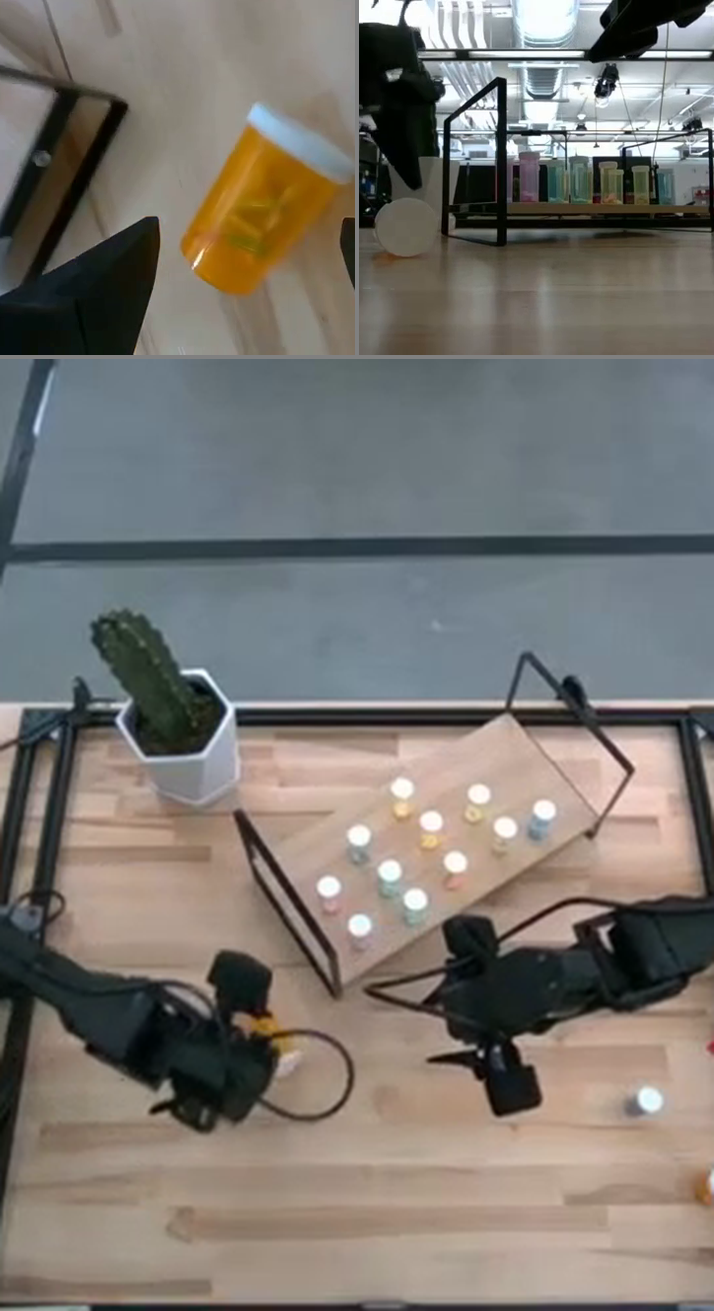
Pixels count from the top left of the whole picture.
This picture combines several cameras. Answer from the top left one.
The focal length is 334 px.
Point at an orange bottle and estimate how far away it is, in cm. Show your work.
Location: (265, 214)
Opposite edges: (214, 182), (305, 229)
Size in the image = √((305 − 214)² + (229 − 182)²) = 102 px
Physical size ≈ 4.0 cm
Distance = focal length × physical size / size in the image = 334 × 4.0 / 102 = 13.1 cm
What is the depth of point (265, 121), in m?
0.116
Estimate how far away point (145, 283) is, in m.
0.092
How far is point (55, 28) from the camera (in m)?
0.205
